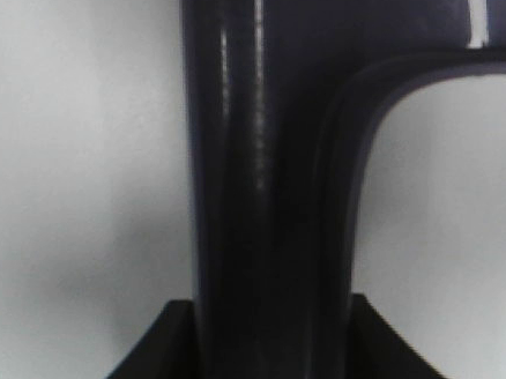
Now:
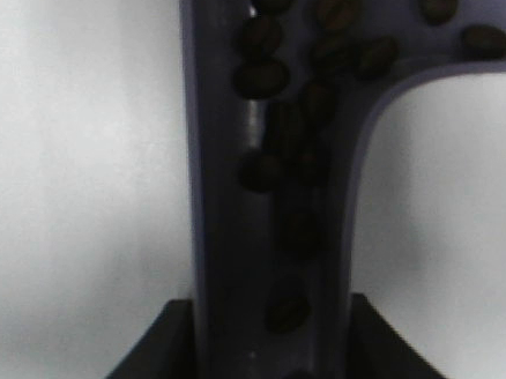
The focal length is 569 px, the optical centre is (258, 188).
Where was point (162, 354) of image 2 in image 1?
on the gripper
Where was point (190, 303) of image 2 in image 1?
on the gripper
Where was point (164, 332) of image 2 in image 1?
on the gripper
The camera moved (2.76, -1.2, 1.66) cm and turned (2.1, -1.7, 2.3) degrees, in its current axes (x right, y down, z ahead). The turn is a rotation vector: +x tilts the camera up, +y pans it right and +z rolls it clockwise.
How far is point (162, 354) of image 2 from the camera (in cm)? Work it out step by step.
Match in image 1: it moves with the camera, so can't triangulate
Depth by eye ≈ 9.4 cm
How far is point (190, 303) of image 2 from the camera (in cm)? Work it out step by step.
Match in image 1: it moves with the camera, so can't triangulate
Depth by eye ≈ 11.5 cm
